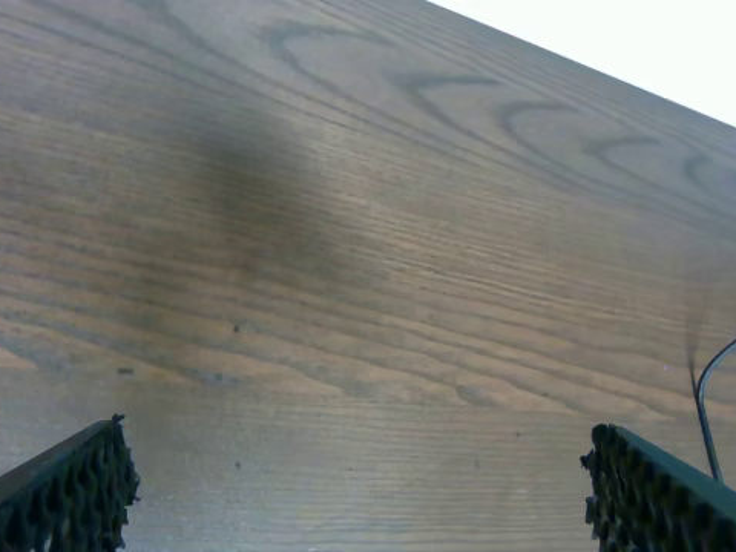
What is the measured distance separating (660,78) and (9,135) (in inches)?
23.05

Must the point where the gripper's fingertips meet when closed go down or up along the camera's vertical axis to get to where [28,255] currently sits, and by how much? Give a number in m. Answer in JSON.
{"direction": "up", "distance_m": 0.045}

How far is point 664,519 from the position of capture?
0.254 ft

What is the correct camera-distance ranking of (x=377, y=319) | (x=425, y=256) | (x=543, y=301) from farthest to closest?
(x=543, y=301) → (x=425, y=256) → (x=377, y=319)

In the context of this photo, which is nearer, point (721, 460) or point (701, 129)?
point (721, 460)

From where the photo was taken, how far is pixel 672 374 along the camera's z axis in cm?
41.8

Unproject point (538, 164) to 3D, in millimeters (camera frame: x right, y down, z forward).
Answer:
(150, -98, 437)

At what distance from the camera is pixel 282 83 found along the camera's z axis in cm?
35.8

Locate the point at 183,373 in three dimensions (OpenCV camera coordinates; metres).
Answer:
(-0.100, 0.053, 0.271)

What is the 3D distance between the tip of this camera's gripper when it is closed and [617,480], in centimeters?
4.7

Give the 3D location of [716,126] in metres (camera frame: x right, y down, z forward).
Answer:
(0.411, -0.176, 0.578)

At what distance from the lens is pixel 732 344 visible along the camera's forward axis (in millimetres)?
460

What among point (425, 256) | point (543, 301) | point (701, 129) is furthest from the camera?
point (701, 129)

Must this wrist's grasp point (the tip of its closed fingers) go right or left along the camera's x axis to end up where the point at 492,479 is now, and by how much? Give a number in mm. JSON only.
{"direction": "right", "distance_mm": 81}

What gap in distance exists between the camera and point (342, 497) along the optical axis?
28.3 cm

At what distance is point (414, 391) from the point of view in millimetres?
321

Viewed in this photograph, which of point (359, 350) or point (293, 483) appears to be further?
point (359, 350)

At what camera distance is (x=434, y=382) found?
0.329 metres

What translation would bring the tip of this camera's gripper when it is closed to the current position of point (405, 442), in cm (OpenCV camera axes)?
(2.3, 6.9, 21.2)

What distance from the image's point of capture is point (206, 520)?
253mm

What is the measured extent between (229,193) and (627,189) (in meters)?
0.374

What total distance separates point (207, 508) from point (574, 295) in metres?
0.308

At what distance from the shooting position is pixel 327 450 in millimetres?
288

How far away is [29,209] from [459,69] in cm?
34.3

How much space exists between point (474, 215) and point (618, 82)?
0.281 m

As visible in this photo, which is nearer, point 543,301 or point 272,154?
point 272,154

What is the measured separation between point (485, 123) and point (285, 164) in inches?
7.38
